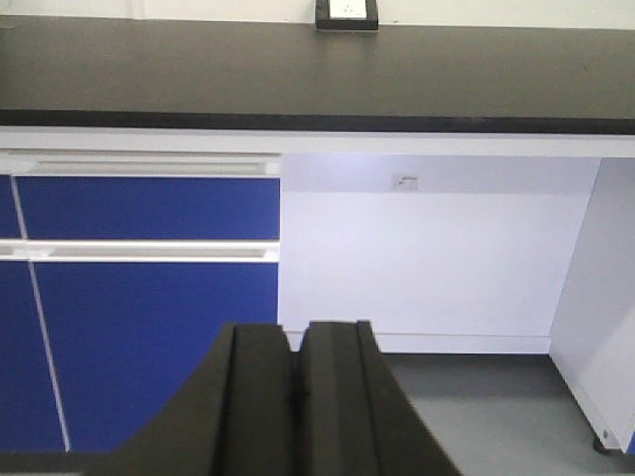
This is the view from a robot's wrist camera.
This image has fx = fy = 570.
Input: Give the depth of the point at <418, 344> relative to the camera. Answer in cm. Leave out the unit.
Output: 146.5
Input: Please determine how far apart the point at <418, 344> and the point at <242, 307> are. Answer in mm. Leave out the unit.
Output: 652
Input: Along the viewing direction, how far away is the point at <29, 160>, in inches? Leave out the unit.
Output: 32.1
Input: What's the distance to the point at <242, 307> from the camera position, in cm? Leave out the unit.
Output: 95.5
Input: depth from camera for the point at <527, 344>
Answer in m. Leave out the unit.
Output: 1.483
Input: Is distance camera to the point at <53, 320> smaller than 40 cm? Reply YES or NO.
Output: NO
